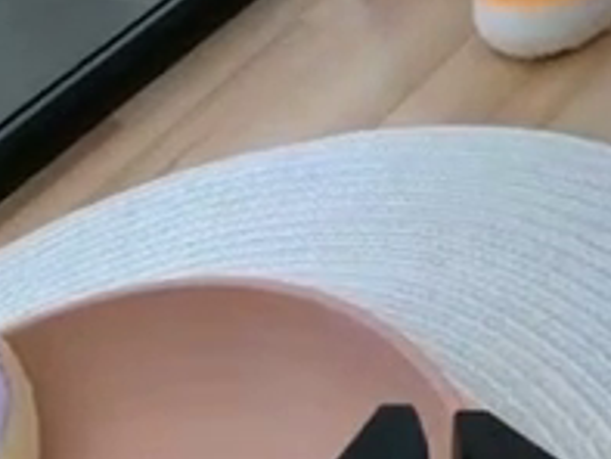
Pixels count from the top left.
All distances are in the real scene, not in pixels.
Point (507,401) from point (600,237), distance?
=> 5.3 cm
Please estimate how far point (305,441) lies from point (103,113).
=> 23.1 cm
depth of point (507,88) relative to point (600,237), how much more
=> 7.2 cm
Kindly provide the distance between point (507,88) and point (237,156).
=> 9.1 cm
Is it point (103,113) or point (237,156) that's farther from the camera?
=> Point (103,113)
